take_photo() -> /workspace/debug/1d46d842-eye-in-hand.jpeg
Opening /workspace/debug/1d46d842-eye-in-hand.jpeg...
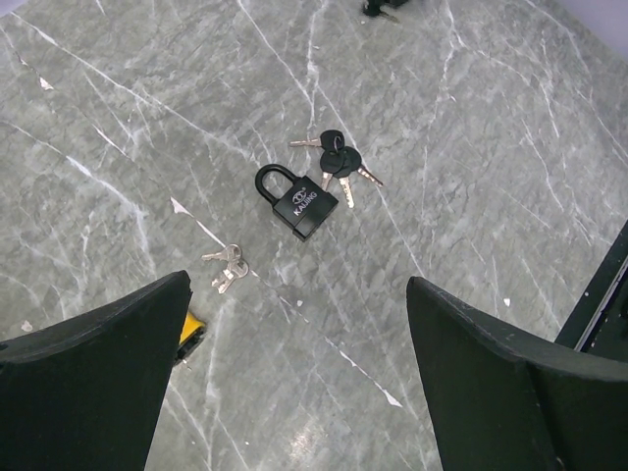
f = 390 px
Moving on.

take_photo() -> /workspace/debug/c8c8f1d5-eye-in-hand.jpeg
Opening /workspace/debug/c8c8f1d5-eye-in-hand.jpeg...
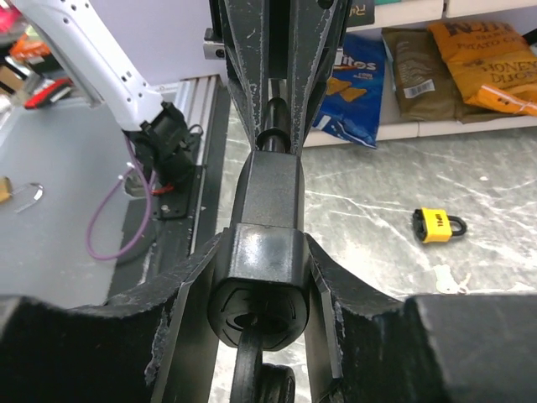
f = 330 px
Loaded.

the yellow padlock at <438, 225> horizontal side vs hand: right
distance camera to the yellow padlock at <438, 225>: 0.453 m
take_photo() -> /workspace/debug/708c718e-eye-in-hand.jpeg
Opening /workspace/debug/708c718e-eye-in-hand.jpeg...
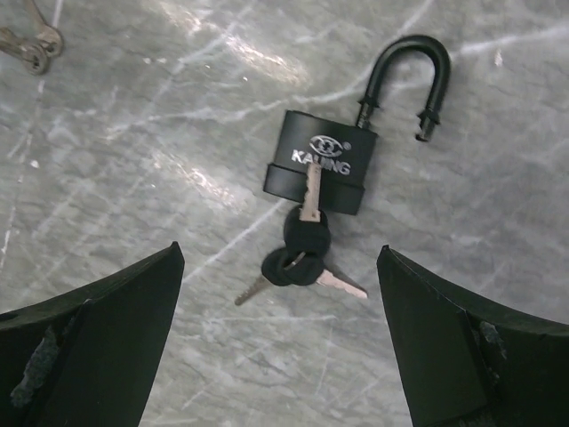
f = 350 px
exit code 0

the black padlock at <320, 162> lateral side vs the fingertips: right
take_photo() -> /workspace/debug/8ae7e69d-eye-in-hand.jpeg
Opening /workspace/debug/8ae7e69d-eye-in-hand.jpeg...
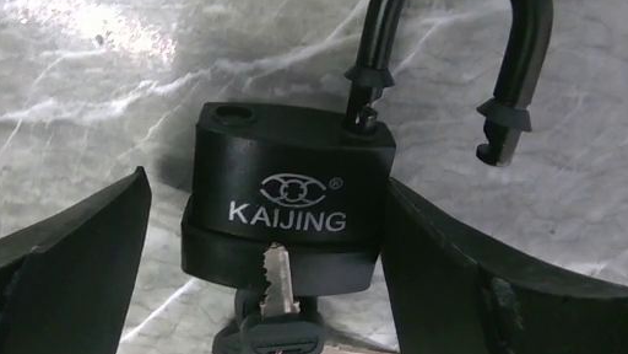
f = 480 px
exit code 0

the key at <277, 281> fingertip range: 0.033 m
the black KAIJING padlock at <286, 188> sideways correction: 0.008 m to the right
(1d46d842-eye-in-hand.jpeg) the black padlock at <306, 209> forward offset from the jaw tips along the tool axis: 0.195 m
